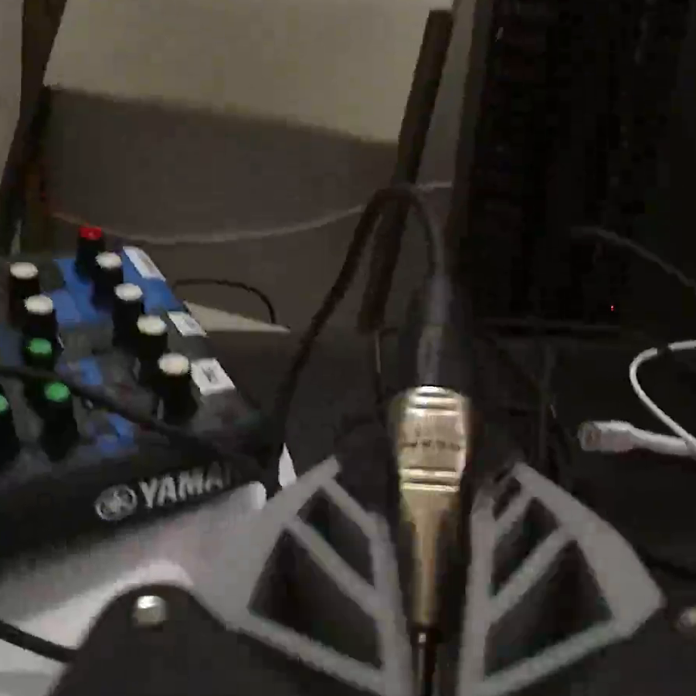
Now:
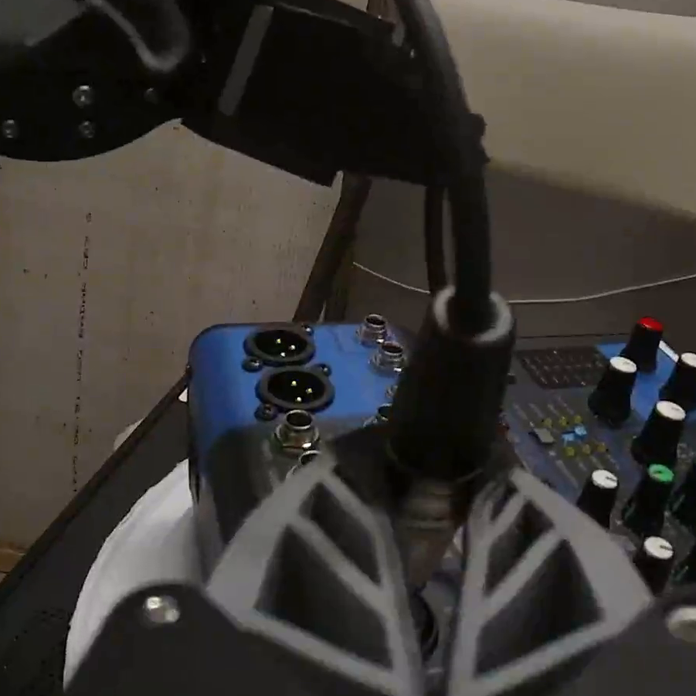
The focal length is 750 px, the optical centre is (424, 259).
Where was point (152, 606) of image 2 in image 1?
on the gripper
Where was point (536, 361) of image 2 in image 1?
out of view
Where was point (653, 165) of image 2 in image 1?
[308, 90]
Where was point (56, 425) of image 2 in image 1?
out of view
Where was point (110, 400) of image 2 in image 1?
out of view
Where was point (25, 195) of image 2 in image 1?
out of view
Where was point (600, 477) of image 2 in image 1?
out of view
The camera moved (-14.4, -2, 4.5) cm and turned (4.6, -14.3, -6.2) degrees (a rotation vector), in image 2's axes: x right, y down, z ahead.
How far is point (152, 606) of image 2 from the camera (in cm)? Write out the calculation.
Same point in image 1: it moves with the camera, so can't triangulate
Depth by eye ≈ 7.5 cm
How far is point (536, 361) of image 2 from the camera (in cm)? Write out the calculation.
Same point in image 1: out of view, so can't triangulate
Depth by eye ≈ 26.8 cm
